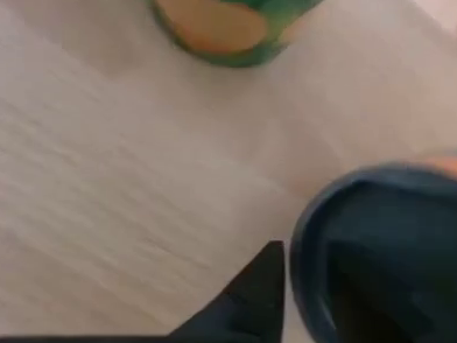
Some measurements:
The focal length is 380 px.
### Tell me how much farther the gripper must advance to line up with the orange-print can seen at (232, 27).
1.1 inches

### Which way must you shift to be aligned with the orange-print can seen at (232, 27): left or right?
left

